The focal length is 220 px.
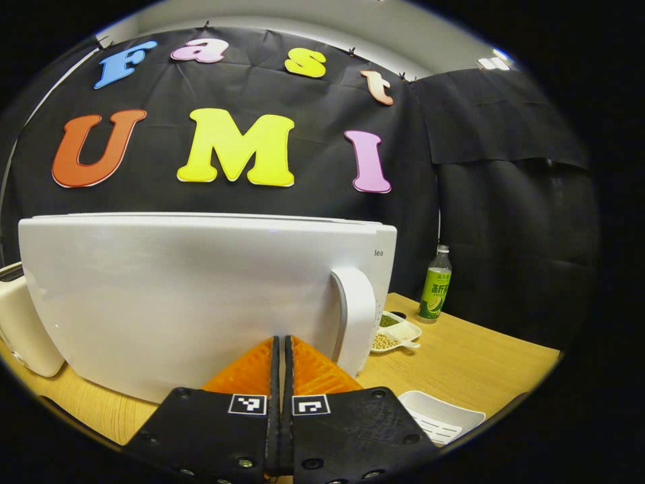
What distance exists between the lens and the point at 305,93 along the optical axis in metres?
0.619

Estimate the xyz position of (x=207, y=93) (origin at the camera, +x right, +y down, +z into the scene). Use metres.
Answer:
(-0.331, -0.538, 0.446)

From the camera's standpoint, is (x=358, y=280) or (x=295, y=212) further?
(x=295, y=212)

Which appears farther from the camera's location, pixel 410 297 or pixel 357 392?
pixel 410 297

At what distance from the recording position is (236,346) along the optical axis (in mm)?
129

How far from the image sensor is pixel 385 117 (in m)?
0.756

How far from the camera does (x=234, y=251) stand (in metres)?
0.122

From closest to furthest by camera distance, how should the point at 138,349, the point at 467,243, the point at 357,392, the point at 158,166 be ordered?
the point at 357,392, the point at 138,349, the point at 158,166, the point at 467,243

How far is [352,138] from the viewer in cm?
68.3

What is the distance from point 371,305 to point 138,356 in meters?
0.186

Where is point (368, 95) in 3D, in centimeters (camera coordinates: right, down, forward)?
(23.7, -72.5, 72.3)

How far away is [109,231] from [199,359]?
121mm

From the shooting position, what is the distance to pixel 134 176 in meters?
0.371

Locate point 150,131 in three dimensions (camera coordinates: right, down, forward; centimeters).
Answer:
(-45.5, -36.0, 37.5)

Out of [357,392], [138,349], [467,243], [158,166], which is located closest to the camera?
[357,392]

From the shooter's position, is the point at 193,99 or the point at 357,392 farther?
the point at 193,99

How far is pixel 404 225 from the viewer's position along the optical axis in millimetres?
806

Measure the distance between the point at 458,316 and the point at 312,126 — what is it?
3.465 feet

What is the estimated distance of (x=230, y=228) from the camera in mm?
119

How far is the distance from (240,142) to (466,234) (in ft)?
3.077

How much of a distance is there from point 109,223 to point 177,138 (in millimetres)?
534

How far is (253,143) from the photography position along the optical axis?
0.548 m

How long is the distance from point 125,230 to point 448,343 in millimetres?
512
